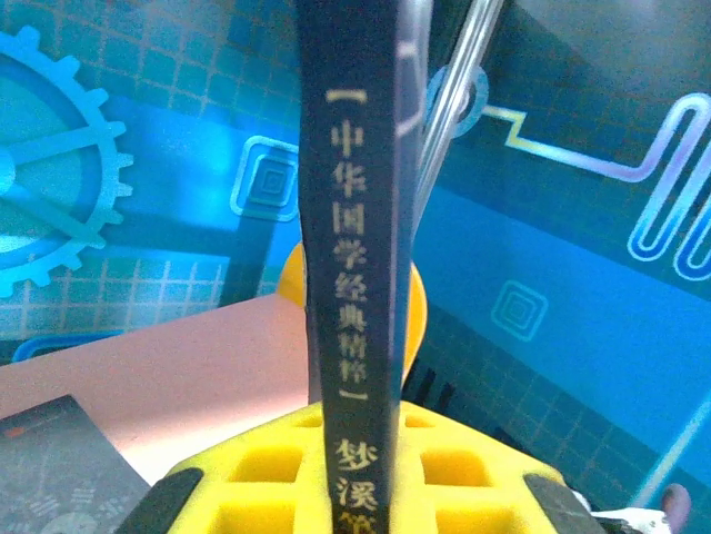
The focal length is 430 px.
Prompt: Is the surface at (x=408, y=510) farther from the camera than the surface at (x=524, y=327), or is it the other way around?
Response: The surface at (x=524, y=327).

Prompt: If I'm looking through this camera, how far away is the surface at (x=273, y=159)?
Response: 60.8 centimeters.

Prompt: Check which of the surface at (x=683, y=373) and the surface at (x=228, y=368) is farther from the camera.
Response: The surface at (x=683, y=373).

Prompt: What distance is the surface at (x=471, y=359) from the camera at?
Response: 70.7 centimeters.

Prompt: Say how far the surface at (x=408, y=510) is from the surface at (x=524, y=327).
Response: 64.2 centimeters.

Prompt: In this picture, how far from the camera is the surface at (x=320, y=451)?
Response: 6.7 centimeters.

